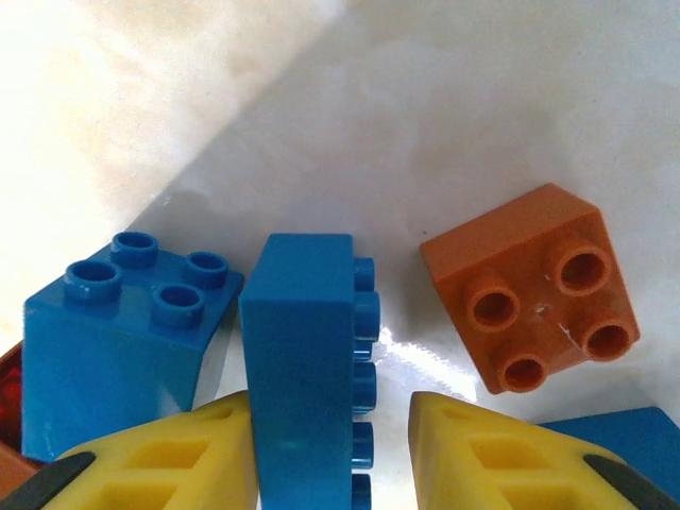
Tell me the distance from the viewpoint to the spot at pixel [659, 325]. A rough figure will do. approximately 10 centimeters
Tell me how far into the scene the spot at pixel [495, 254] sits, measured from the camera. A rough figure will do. approximately 8 centimeters
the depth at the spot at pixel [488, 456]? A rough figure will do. approximately 7 centimeters
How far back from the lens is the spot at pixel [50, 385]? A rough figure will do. approximately 8 centimeters
